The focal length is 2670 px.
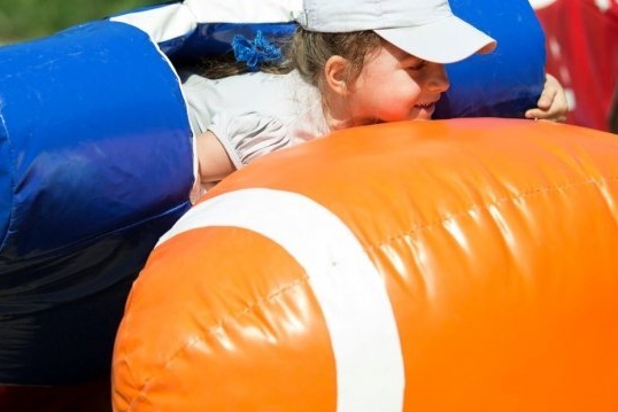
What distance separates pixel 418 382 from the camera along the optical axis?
4518mm

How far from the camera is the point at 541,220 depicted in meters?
4.83

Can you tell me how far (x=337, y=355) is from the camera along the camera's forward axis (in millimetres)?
4470

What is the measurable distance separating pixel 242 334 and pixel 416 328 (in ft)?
0.98

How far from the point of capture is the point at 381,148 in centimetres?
509

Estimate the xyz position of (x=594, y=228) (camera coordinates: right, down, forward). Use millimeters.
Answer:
(523, 42, 4880)

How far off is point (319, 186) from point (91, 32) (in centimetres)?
104

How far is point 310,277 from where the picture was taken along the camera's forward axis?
4.56 metres

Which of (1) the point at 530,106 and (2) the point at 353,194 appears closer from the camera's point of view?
(2) the point at 353,194

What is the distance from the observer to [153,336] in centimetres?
459

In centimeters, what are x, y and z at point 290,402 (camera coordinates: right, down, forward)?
(-3, 33, 444)

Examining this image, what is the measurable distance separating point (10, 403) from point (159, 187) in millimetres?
1398

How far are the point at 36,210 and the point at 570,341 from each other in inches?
43.0

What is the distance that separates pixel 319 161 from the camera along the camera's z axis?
5013mm

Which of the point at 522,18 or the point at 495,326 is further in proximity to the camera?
the point at 522,18

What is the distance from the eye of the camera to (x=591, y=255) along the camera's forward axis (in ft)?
15.8

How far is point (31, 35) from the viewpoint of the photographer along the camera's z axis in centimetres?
2200

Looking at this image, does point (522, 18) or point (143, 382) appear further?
point (522, 18)

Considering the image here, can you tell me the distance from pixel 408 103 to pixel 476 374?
1242 mm

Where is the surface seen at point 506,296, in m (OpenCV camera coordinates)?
(0.35, 0.16, 4.67)

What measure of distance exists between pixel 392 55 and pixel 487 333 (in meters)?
1.17
